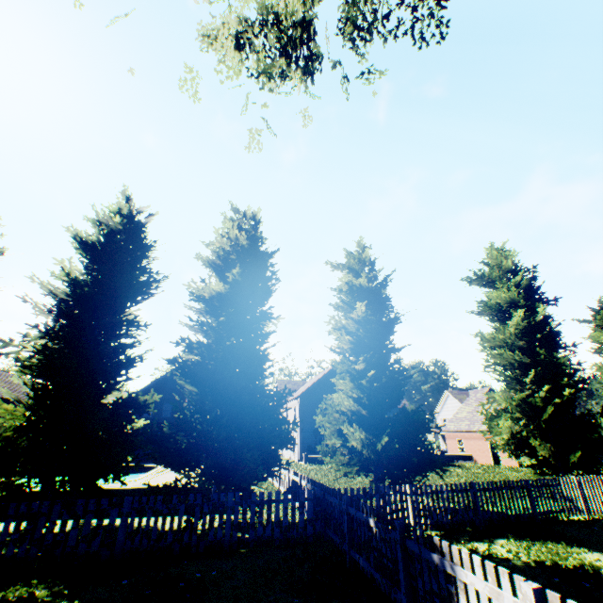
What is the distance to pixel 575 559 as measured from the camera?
283 inches

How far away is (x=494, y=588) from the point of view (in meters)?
3.23

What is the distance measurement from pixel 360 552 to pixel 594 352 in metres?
21.1

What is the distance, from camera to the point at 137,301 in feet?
41.6

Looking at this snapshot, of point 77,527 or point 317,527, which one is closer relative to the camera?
point 77,527

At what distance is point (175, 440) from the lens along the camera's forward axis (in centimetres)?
973

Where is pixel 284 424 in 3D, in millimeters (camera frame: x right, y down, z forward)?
(-633, 4467, 10953)

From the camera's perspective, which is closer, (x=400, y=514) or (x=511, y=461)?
(x=400, y=514)

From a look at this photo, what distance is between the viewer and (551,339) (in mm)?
15695

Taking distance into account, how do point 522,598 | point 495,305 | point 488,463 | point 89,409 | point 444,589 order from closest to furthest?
1. point 522,598
2. point 444,589
3. point 89,409
4. point 495,305
5. point 488,463

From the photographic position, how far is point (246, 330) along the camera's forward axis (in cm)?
1144

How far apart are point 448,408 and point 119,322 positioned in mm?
64430

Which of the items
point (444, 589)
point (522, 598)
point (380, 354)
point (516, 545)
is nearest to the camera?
point (522, 598)

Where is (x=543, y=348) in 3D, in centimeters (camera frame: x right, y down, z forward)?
(1288, 248, 1606)

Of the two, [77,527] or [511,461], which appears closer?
[77,527]

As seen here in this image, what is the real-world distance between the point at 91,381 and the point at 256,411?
5357 millimetres

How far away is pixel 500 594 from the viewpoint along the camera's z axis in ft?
10.3

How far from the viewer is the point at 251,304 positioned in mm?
12648

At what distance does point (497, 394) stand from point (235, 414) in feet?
43.9

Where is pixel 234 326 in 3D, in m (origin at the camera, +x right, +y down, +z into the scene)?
(-2.52, 0.93, 11.28)

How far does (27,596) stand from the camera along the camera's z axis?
535 cm

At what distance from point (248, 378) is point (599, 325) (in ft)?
75.4

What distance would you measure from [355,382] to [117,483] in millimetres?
15586
